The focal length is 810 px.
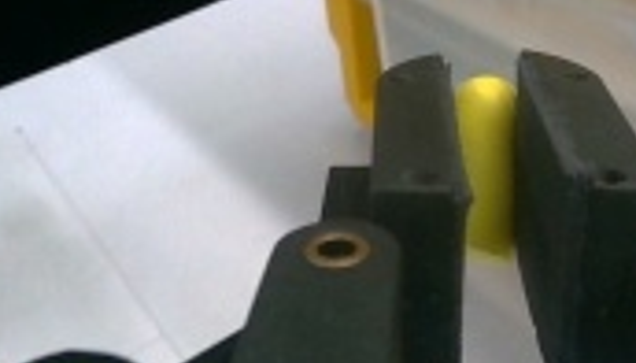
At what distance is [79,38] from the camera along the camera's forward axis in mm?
1156

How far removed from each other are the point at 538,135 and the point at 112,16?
1145mm

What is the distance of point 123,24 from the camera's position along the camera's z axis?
1.182 metres

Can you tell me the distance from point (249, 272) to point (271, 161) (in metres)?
0.078

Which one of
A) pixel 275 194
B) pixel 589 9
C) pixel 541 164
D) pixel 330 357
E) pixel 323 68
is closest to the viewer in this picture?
pixel 330 357

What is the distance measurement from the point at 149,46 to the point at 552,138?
0.493m

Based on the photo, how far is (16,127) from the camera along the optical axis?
1.623 feet

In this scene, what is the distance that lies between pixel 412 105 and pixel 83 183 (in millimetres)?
380

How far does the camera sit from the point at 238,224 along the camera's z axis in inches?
16.22

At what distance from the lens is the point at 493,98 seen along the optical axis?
0.340 ft

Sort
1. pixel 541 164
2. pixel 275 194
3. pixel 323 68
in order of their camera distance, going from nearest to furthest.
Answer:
pixel 541 164 → pixel 275 194 → pixel 323 68

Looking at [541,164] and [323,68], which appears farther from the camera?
[323,68]

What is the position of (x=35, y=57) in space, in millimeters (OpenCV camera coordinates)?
(-384, -173, 1137)

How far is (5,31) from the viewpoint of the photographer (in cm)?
109.6

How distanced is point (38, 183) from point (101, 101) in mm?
73

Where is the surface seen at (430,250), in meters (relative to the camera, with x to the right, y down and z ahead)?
(0.011, 0.006, 0.078)

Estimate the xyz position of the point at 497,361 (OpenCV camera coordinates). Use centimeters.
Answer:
(7.4, 7.2, 33.1)

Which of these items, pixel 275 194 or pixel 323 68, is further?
pixel 323 68

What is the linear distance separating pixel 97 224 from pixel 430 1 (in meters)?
0.280

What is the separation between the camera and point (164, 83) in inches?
20.20

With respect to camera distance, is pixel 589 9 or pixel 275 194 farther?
pixel 275 194

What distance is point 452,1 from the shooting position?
18.2 cm

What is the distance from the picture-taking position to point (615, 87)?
0.495ft
